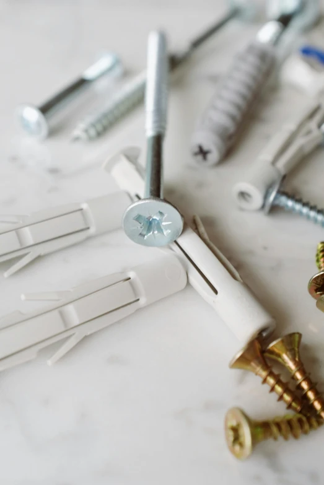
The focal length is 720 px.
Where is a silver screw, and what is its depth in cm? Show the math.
Location: (154, 208)
Edge pixels: (152, 245), (158, 31)
Apparent span = sqrt((158 - 152)**2 + (245 - 31)**2) = 214 px
Physical span ~ 3.7 cm
Depth = focal length * physical span / apparent span = 720 * 3.7 / 214 = 12.4 cm
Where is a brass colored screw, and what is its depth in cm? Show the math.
Location: (266, 374)
Edge pixels: (241, 350), (305, 413)
Apparent span = sqrt((305 - 241)**2 + (413 - 350)**2) = 90 px
Physical span ~ 1.4 cm
Depth = focal length * physical span / apparent span = 720 * 1.4 / 90 = 11.2 cm
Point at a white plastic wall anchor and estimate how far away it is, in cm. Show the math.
Location: (205, 266)
Edge pixels: (114, 156), (264, 334)
Apparent span = sqrt((264 - 114)**2 + (334 - 156)**2) = 233 px
Physical span ~ 3.9 cm
Depth = focal length * physical span / apparent span = 720 * 3.9 / 233 = 12.1 cm
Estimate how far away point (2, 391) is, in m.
0.114
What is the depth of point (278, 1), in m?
0.178
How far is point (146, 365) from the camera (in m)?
0.117
